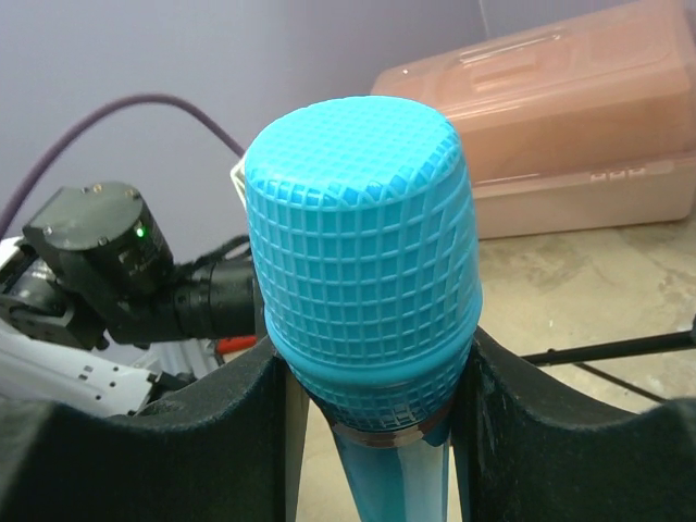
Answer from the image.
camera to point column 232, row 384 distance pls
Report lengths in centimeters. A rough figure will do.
Somewhere near 9 centimeters.
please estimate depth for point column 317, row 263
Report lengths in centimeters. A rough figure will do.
It's roughly 7 centimeters from the lens.
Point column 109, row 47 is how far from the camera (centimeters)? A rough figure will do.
About 63 centimeters from the camera.
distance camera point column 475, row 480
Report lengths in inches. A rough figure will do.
That's 4 inches.
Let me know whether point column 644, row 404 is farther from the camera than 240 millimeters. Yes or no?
Yes.
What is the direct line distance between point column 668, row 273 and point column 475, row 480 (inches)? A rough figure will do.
That's roughly 22 inches.
